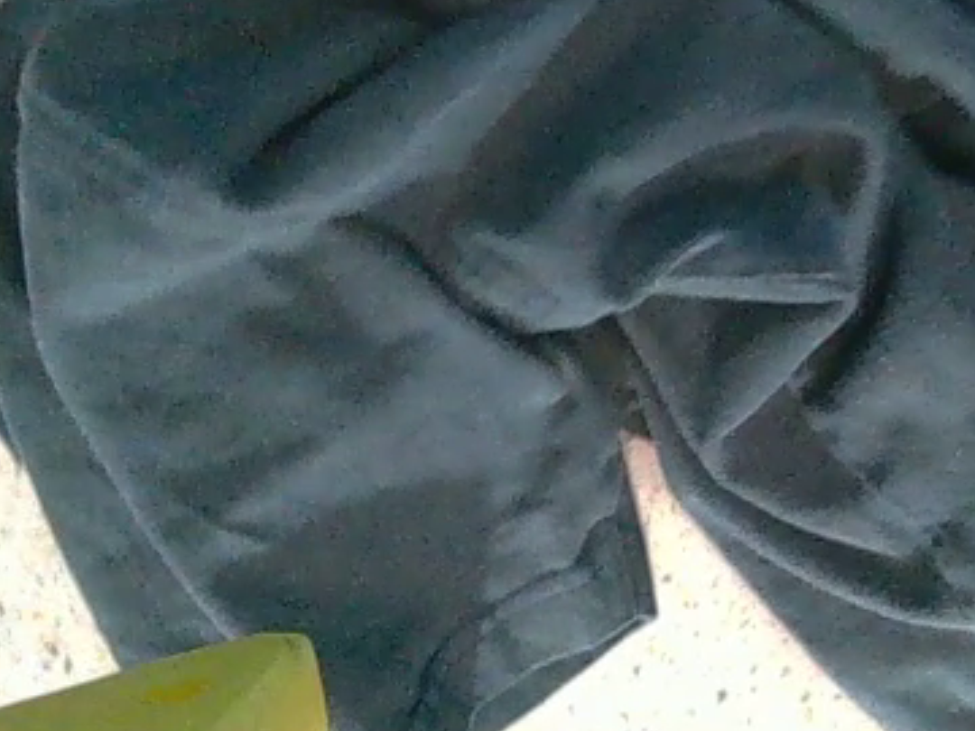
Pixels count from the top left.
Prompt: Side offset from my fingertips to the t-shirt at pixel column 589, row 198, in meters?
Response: left 0.015 meters

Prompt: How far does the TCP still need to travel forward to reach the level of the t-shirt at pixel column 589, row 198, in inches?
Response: roughly 5.8 inches

